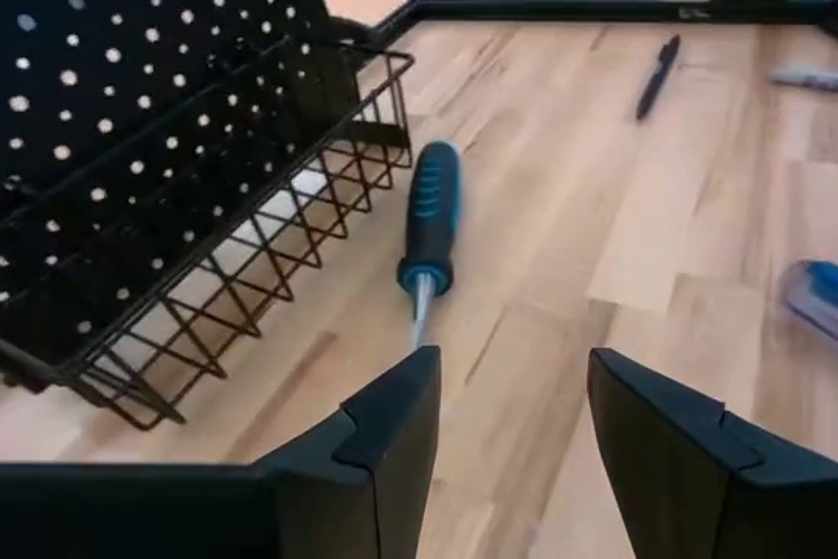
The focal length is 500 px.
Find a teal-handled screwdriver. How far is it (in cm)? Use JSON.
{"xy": [435, 194], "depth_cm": 31.1}
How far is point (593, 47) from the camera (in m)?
0.493
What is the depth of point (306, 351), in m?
0.281
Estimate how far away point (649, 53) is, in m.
0.465
